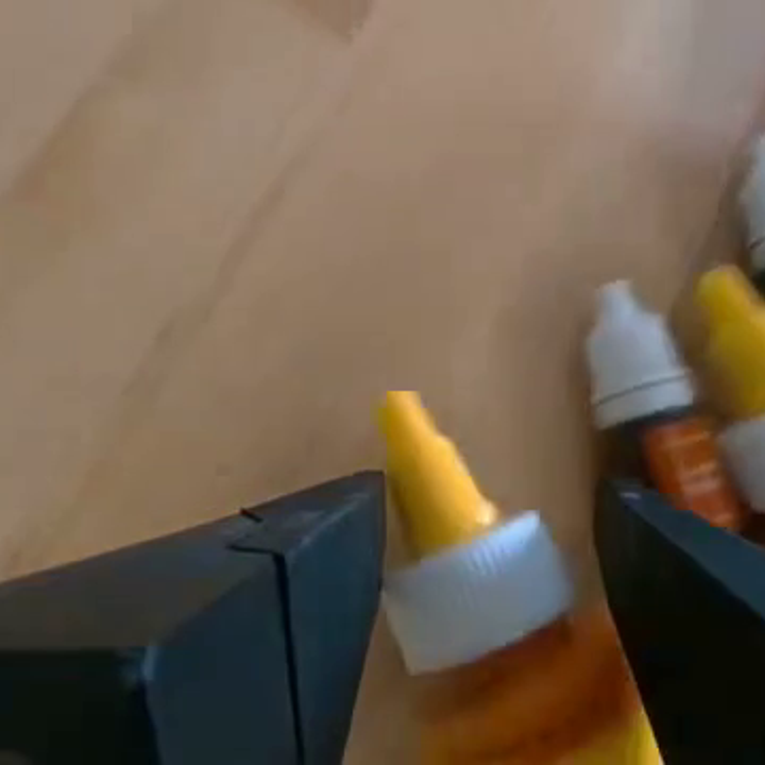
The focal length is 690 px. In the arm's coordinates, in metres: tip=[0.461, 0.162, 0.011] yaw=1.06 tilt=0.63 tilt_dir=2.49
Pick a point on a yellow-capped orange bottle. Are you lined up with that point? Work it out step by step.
Yellow-capped orange bottle: pixel (464, 606)
Spot straight below the gripper: (500, 502)
Error right in the picture ≈ -0.007 m
Error up in the picture ≈ -0.016 m
Picture right, in the arm's axes = (cos(yaw), sin(yaw)) = (cos(1.06), sin(1.06)) = (0.489, 0.872)
Picture up, in the arm's axes = (-sin(yaw), cos(yaw)) = (-0.872, 0.489)
Move = error right * picture right + error up * picture up = -0.007 * (0.489, 0.872) + (-0.016) * (-0.872, 0.489) = (0.011, -0.014) m
New position = tip + move = (0.461, 0.162) + (0.011, -0.014) = (0.472, 0.148) m
Distance to move = sqrt(0.011^2 + (-0.014)^2) = 0.018 m
Lined up (within 0.02 m)? 0.018 < 0.02, so yes
